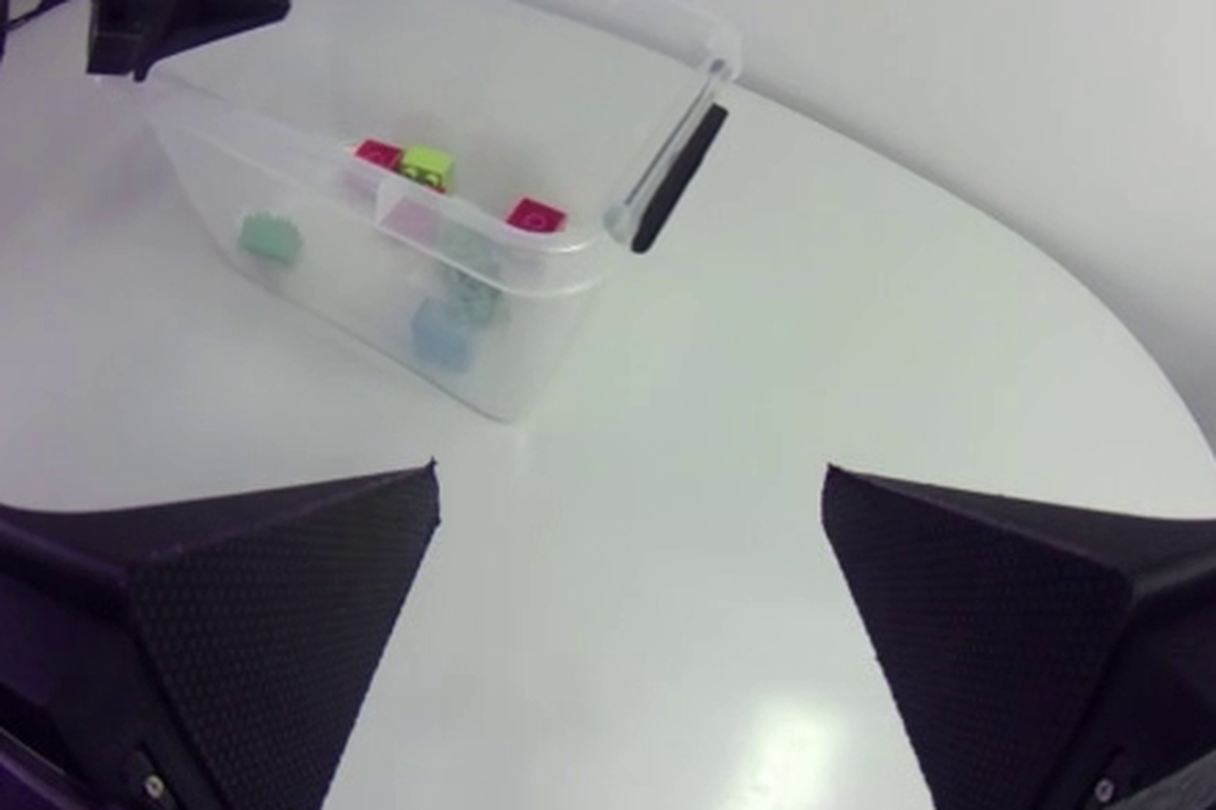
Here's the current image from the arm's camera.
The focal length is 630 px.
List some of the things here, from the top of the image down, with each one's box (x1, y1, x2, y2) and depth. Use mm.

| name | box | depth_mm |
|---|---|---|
| black plastic object | [633, 105, 727, 254] | 236 |
| green block | [398, 147, 456, 194] | 387 |
| red cube | [506, 199, 567, 235] | 392 |
| green block | [238, 213, 301, 265] | 285 |
| green block | [439, 227, 503, 326] | 227 |
| light blue cube | [412, 299, 475, 373] | 276 |

